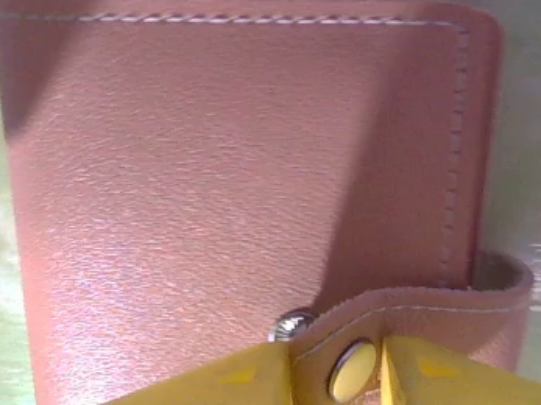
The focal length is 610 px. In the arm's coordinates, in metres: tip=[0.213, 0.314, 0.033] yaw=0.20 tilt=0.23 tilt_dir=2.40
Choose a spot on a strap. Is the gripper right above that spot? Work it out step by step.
Strap: at (409, 318)
Where the gripper would land: (338, 369)
Gap right in the picture ≈ 0.011 m
Gap up in the picture ≈ 0.009 m
Picture right, in the arm's axes = (cos(yaw), sin(yaw)) = (cos(0.20), sin(0.20)) = (0.980, 0.199)
Picture up, in the arm's axes = (-sin(yaw), cos(yaw)) = (-0.199, 0.980)
Move = gap right · picture right + gap up · picture up = 0.011 · (0.980, 0.199) + 0.009 · (-0.199, 0.980) = (0.009, 0.011) m
Goal = tip + move = (0.213, 0.314) + (0.009, 0.011) = (0.222, 0.325) m
Length of the move = √(0.009² + 0.011²) = 0.014 m
Lined up (within 0.02 m)? 0.014 < 0.02, so yes
